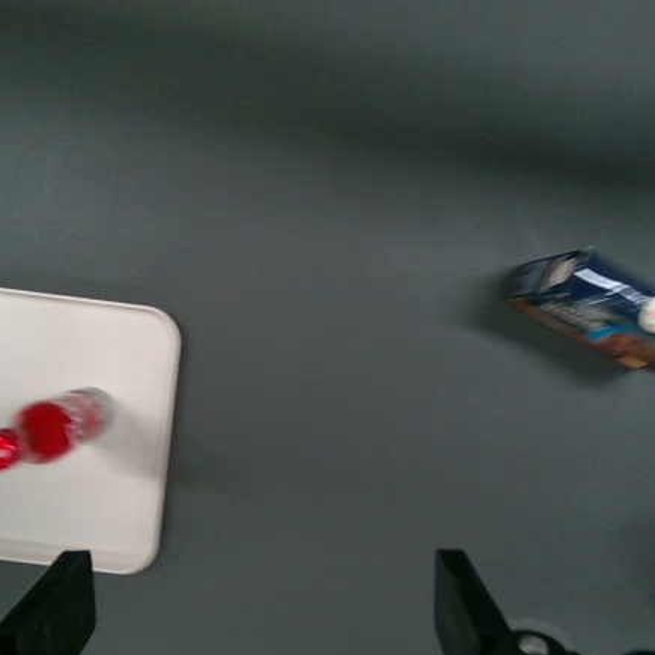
Prompt: What's the approach distance from the fingertips to the bottle located at [48, 429]?
Response: It's 0.279 m.

Prompt: do i go right to grab the bottle located at [48, 429]? True or false?
Response: false

